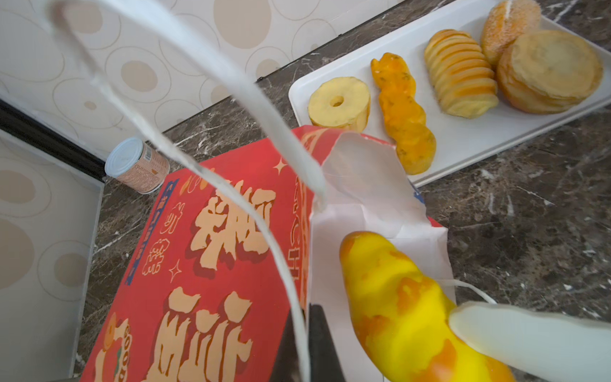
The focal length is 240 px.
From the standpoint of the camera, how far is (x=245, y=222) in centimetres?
14.1

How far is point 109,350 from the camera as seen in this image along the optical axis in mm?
157

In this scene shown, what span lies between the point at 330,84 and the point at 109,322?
13.49 inches

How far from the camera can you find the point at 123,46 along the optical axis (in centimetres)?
40.9

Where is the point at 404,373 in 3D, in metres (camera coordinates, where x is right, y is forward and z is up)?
(0.052, 0.129, -0.089)

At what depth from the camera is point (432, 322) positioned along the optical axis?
13.2 cm

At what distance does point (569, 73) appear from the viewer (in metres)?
0.254

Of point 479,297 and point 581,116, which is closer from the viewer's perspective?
point 479,297

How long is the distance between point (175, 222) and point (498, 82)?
38.0cm

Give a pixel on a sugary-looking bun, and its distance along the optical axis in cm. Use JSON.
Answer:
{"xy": [512, 22], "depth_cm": 30.1}

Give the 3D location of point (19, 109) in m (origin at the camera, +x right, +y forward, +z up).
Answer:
(-0.513, 0.426, 0.138)

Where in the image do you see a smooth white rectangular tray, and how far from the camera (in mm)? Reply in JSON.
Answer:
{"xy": [486, 131], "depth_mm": 302}

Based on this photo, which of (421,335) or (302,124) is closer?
(421,335)

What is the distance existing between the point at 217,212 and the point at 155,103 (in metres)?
0.459

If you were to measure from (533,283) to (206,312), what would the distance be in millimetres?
284

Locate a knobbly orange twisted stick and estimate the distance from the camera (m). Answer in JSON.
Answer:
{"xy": [401, 115], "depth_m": 0.311}

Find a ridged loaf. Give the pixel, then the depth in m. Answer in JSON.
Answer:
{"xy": [459, 72], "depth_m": 0.305}

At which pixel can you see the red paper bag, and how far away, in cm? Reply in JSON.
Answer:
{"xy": [206, 264], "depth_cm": 14.2}

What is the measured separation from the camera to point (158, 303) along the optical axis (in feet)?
0.484

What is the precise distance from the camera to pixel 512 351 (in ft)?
0.367

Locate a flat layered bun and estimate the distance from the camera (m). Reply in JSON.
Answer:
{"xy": [550, 69], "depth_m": 0.257}

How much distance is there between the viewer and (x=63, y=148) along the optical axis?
47.3cm

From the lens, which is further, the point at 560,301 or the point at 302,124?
the point at 302,124
